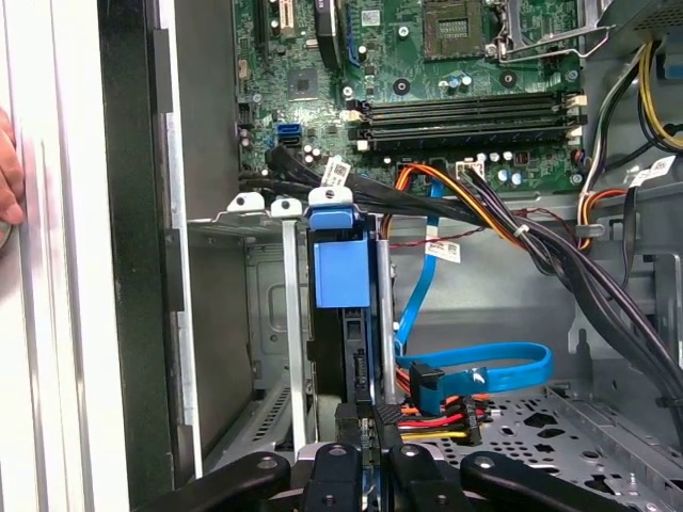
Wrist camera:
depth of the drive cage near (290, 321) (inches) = 6.8
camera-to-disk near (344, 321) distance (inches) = 6.8
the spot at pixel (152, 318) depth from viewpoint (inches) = 6.2
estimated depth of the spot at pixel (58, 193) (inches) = 13.6
